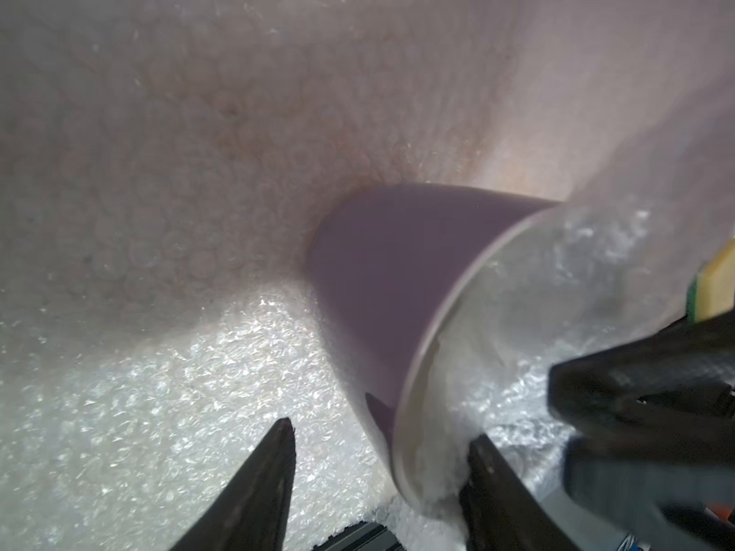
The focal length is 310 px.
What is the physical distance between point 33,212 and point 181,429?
0.092 meters

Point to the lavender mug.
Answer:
(392, 286)

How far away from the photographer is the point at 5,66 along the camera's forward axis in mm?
81

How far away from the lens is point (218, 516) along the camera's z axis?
6.2cm

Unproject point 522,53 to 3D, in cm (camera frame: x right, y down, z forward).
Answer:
(8.1, -10.9, 15.9)

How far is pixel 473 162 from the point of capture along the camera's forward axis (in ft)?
0.541

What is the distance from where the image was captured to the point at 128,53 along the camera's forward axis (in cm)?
9.1

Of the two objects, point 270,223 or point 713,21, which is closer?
point 270,223

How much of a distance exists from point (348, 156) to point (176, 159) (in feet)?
0.212

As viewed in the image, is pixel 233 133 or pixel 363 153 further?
pixel 363 153

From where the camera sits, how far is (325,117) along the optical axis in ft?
0.403

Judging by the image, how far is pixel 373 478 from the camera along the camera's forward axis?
0.664 ft

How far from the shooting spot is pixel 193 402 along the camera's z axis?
0.434 ft

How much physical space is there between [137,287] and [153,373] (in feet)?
0.111

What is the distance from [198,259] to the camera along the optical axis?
117 mm

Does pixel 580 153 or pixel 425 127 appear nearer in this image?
pixel 425 127

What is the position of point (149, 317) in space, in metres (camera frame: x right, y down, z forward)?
(-0.081, 0.015, 0.115)

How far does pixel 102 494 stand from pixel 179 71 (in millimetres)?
154

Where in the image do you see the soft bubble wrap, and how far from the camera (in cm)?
(115,381), 11.6 cm
